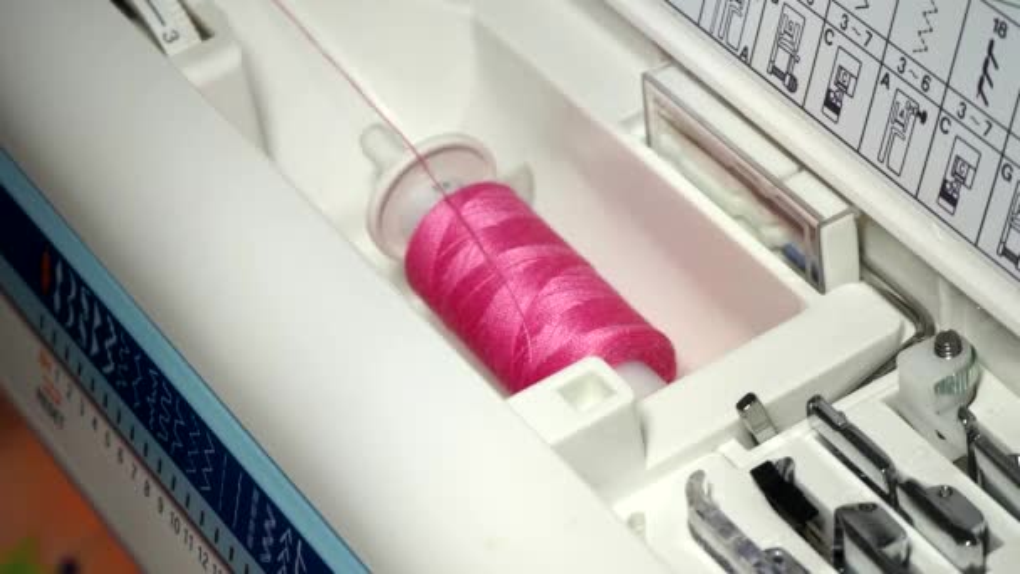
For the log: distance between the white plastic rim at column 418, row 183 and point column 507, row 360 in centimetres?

4.3

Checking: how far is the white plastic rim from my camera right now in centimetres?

50.0

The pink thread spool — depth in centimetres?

48.0

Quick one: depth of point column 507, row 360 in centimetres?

47.6

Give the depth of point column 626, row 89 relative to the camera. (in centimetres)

49.2

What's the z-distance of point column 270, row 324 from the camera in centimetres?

43.1

